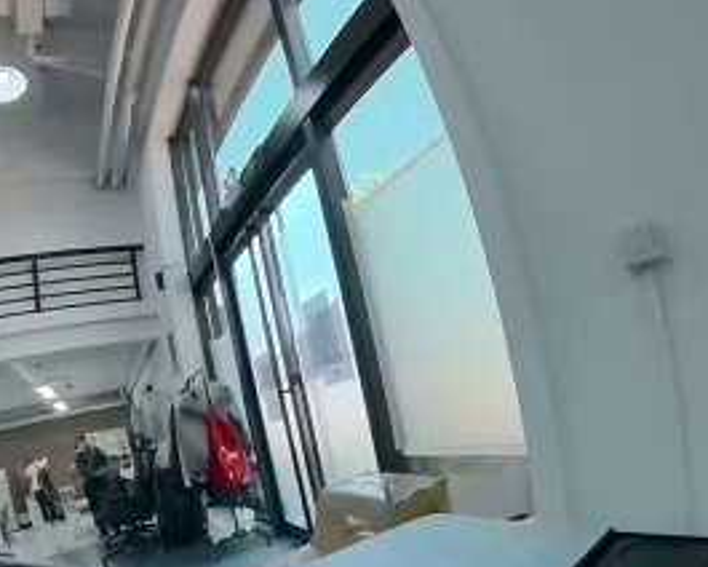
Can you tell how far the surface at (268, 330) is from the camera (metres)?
Looks like 2.87 m.

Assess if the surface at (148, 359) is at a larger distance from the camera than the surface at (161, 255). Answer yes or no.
Yes.

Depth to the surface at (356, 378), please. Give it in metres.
Roughly 2.11 m.

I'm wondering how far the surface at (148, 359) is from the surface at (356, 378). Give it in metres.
It comes to 4.09 m.

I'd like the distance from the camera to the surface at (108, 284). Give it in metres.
Roughly 4.84 m.

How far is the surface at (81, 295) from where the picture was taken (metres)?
Its depth is about 4.62 m.

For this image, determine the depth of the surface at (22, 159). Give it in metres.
About 4.74 m from the camera.

